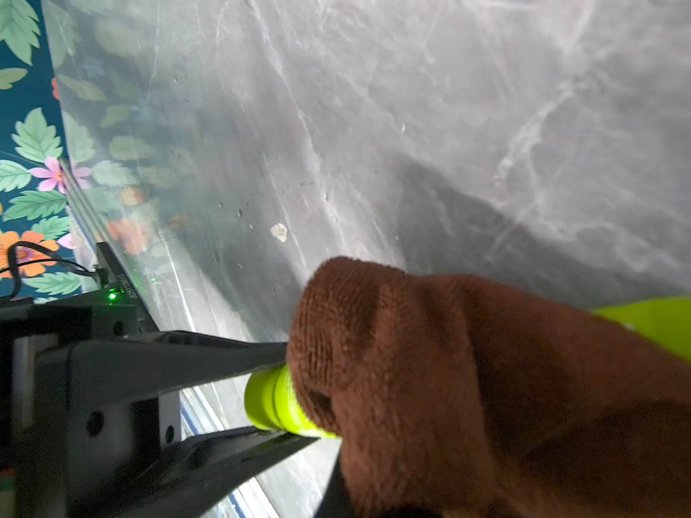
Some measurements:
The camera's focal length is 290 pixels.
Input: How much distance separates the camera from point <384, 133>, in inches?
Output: The depth is 3.5 inches.
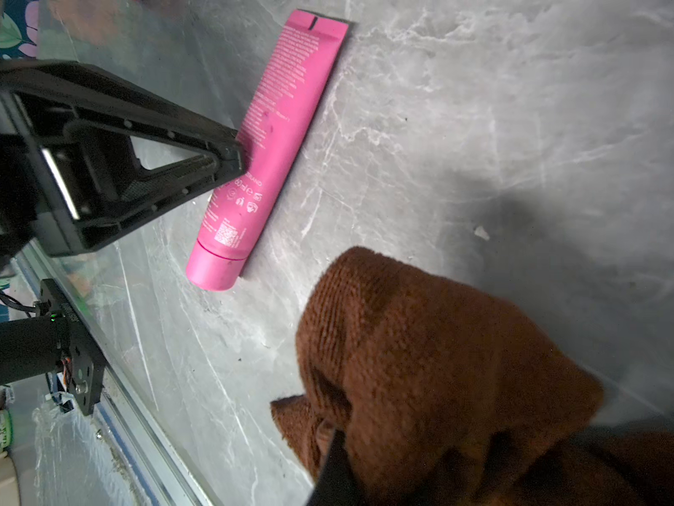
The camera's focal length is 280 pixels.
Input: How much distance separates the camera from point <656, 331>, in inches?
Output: The depth is 3.1 inches.
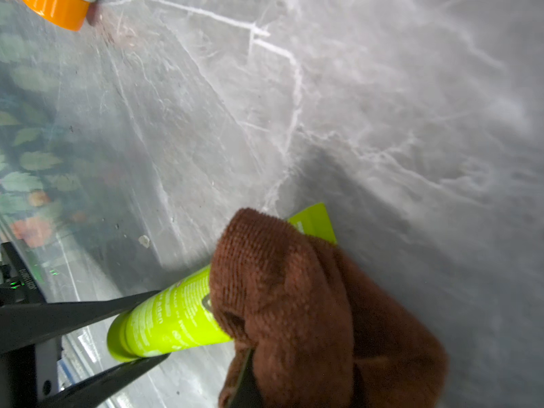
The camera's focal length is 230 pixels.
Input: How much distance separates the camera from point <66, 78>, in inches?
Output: The depth is 7.1 inches.
